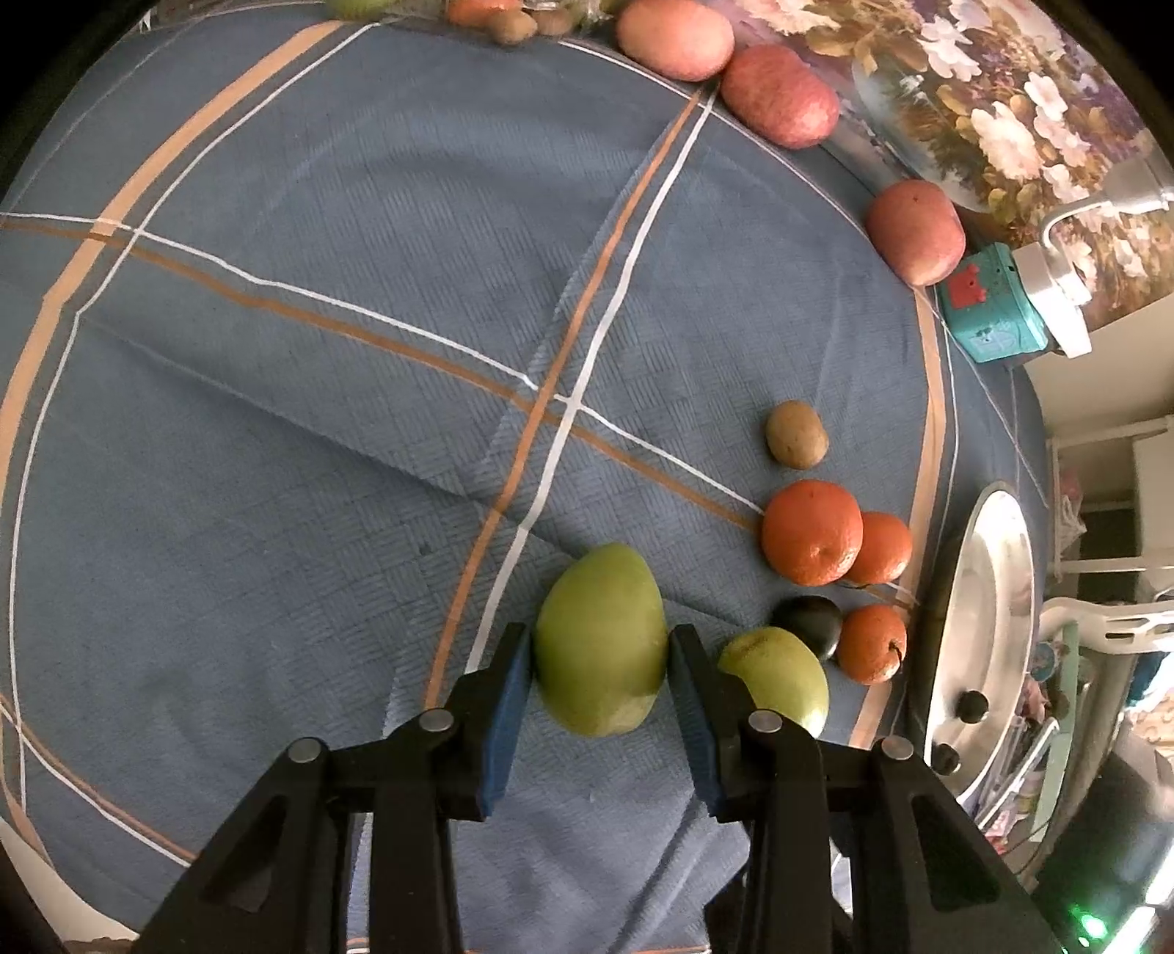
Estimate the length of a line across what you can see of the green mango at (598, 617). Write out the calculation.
True span ≈ 5.2 cm
Edge pixels: (590, 550), (612, 734)
Apparent span = √((612 − 590)² + (734 − 550)²) = 185 px
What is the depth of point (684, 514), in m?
0.153
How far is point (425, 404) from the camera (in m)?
0.125
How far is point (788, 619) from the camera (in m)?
0.160
